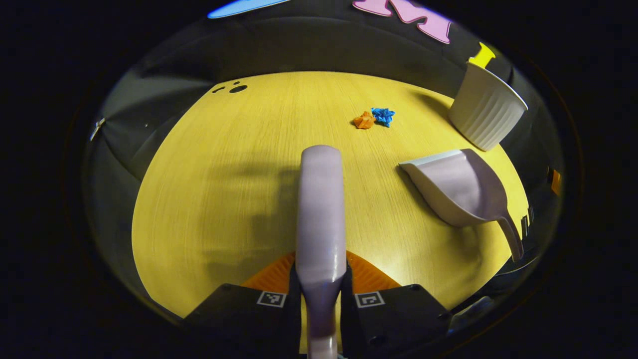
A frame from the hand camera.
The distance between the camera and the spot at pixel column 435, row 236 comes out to 6.1 in.
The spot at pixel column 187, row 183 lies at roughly 7.0 in from the camera.
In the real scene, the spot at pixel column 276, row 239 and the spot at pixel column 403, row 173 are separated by 7.5 in, point to point.
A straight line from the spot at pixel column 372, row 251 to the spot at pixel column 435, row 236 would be 3.7 in long.
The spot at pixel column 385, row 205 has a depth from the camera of 7.0 in.
